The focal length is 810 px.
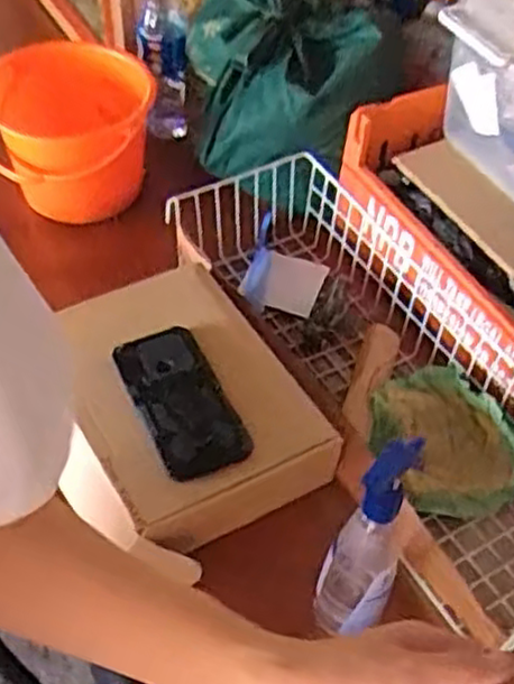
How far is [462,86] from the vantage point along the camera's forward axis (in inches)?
35.55

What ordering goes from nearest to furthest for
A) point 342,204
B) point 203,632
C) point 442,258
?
point 203,632 < point 442,258 < point 342,204

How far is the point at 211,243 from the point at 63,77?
25.3 centimetres

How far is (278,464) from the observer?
69.4cm

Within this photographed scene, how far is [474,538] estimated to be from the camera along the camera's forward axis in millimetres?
740

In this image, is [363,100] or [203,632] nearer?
[203,632]

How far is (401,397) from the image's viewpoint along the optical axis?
84.2 cm

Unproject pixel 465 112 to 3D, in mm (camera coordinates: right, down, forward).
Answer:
(227, -246, 933)

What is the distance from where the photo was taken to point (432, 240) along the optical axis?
0.87m

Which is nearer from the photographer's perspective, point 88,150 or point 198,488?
point 198,488

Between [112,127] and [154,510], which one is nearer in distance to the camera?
[154,510]

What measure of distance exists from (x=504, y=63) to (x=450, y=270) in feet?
0.64

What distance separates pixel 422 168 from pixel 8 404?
0.68 meters

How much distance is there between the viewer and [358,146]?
0.93 meters

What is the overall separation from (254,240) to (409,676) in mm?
684

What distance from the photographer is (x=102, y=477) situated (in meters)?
0.68

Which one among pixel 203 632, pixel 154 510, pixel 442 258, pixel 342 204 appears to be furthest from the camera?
pixel 342 204

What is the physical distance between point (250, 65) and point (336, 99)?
0.315ft

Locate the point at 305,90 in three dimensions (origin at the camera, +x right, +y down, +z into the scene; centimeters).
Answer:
(5.1, -26.0, 90.0)

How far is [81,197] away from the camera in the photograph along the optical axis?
3.120ft

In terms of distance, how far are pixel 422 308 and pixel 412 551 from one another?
0.28 meters

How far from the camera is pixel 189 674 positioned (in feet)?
1.39

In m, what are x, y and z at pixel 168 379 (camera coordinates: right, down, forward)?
(-0.082, 0.036, 0.753)
